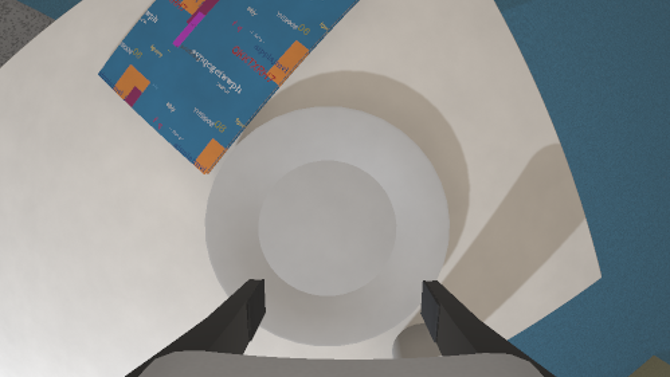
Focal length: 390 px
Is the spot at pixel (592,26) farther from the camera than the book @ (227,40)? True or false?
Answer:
True
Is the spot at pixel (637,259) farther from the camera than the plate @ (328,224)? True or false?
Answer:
True
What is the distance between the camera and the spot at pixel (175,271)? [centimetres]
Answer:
Roughly 38.1 centimetres
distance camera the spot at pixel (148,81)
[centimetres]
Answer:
Roughly 35.3 centimetres
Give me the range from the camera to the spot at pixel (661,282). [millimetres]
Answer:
Roughly 1345 millimetres
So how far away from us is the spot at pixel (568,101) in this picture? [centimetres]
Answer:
Roughly 126.8 centimetres
